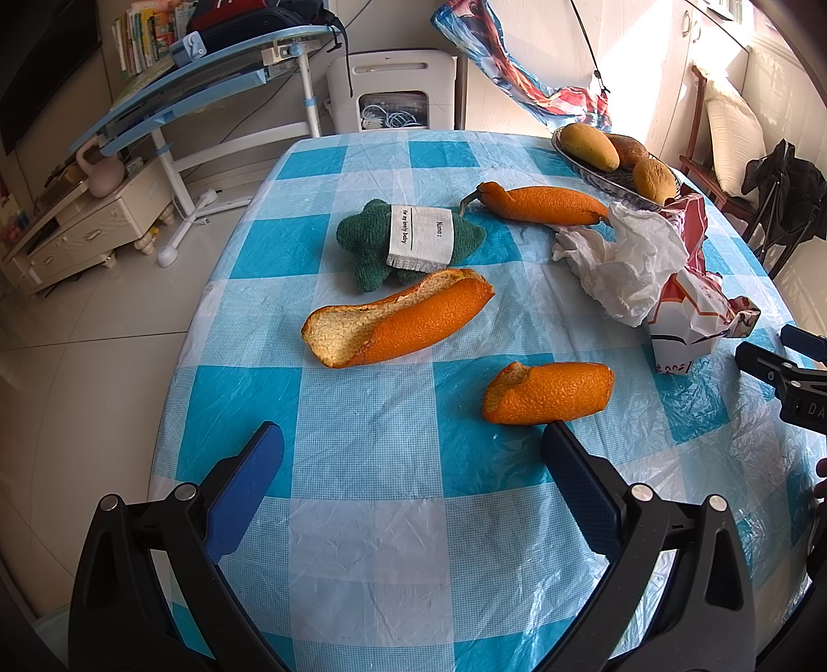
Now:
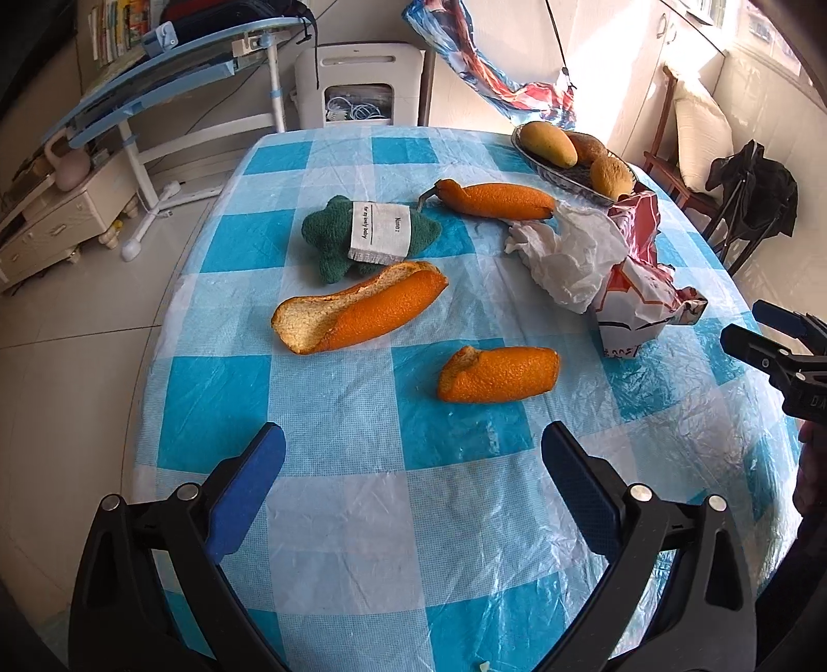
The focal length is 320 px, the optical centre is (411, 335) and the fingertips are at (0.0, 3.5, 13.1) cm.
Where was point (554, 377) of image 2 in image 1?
[608, 396]
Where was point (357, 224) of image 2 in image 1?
[396, 228]
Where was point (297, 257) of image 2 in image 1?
[333, 264]
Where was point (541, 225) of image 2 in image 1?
[589, 231]
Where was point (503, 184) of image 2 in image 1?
[548, 187]
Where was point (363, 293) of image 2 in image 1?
[402, 302]
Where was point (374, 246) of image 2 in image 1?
[415, 252]
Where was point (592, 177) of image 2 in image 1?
[635, 180]
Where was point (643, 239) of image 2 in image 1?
[692, 245]
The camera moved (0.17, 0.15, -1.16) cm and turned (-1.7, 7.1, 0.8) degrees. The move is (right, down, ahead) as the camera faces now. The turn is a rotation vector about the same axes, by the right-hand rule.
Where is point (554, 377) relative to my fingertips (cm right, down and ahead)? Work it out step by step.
In image 1: (608, 396)
Lens distortion: too large to triangulate
Estimated depth ≈ 12.7 cm
Right of the camera ≈ 6.2 cm
Down from the camera ≈ 1.8 cm
Offset = (right, down, depth) − fingertips = (6.2, 1.8, 12.7) − (0.0, 3.5, 13.1) = (6.2, -1.7, -0.4) cm
If I closed now, would that point be between the fingertips? no
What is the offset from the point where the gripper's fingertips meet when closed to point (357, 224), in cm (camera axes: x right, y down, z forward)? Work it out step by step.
In image 1: (396, 228)
Lens distortion: small
With the camera's turn undone = (396, 228) rotated by (1.7, -7.1, -0.8) degrees = (354, 216)
Parallax in y = 216 − 224 = -8 px, too small to triangulate
Estimated depth ≈ 14.9 cm
Right of the camera ≈ -2.7 cm
Down from the camera ≈ -5.5 cm
Offset = (right, down, depth) − fingertips = (-2.7, -5.5, 14.9) − (0.0, 3.5, 13.1) = (-2.7, -9.0, 1.8) cm
If I closed now, would that point be between the fingertips? no
